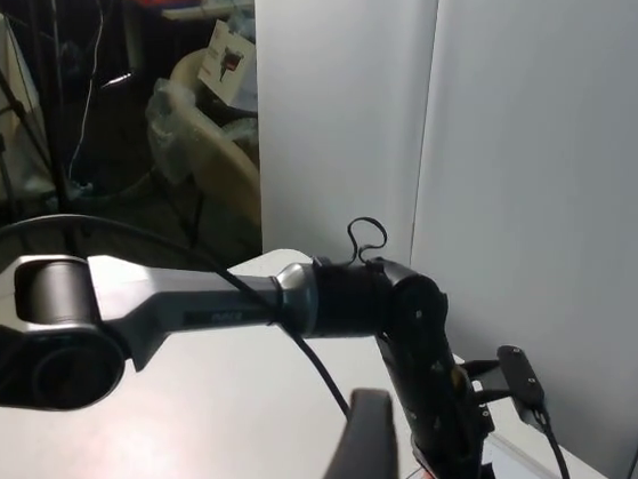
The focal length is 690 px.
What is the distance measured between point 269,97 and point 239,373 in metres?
0.50

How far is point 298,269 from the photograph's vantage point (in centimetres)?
49.2

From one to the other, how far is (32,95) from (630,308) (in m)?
2.21

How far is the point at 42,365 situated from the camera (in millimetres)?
370

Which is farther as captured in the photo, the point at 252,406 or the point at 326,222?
the point at 326,222

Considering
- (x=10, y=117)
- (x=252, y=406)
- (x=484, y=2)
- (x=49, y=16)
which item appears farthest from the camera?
(x=49, y=16)

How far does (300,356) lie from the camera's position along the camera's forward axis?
0.96 m

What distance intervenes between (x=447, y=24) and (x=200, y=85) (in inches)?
59.88

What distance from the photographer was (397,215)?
3.411ft

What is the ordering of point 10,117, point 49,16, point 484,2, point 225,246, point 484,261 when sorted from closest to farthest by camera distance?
1. point 484,2
2. point 484,261
3. point 10,117
4. point 225,246
5. point 49,16

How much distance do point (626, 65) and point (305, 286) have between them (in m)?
0.43

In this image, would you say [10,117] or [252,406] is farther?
[10,117]

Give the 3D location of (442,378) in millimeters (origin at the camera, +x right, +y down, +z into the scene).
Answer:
(97, 110, 547)

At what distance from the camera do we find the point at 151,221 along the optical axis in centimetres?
286.1

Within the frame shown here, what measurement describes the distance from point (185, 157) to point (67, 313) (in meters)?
1.88

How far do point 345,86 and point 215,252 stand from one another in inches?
64.57

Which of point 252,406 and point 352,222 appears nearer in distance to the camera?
point 252,406

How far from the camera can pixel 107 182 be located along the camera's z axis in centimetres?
307.0

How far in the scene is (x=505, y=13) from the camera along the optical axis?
0.78 m

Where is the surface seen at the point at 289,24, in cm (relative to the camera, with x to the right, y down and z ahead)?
(-4.6, -33.1, 108.4)

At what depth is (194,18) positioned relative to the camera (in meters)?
2.65

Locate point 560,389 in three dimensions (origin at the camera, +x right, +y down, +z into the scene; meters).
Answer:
(0.313, 0.194, 0.899)

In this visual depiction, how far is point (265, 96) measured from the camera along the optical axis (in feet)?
3.96
